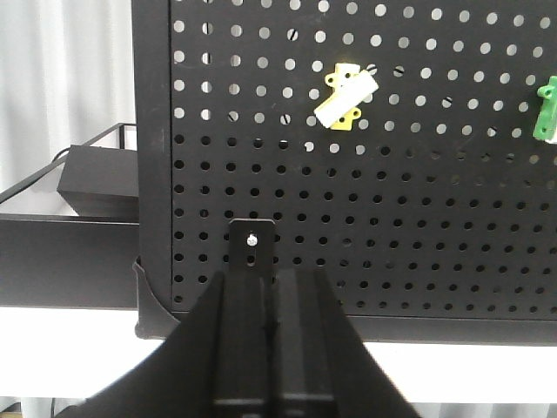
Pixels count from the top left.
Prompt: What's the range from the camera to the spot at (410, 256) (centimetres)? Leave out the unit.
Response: 29.1

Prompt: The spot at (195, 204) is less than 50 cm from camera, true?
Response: yes

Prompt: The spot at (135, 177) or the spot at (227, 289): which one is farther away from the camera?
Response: spot at (135, 177)

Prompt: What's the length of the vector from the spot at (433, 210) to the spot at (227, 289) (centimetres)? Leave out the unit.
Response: 21.6

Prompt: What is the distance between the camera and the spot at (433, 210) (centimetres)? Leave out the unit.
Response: 28.0

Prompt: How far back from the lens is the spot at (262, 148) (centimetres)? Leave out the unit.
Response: 26.2

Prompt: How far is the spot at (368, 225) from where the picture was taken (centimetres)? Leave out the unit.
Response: 28.2

